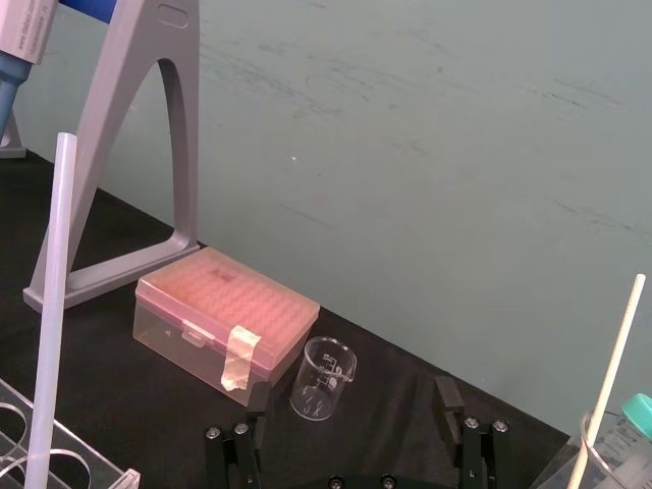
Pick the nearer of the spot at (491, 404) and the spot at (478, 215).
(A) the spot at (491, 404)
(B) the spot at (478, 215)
(A)
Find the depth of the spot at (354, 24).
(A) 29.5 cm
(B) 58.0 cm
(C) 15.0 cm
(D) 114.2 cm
(B)
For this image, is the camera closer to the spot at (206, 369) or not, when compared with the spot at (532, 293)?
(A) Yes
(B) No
(A)
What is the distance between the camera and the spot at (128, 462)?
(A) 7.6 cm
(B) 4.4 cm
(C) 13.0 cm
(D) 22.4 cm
(D)
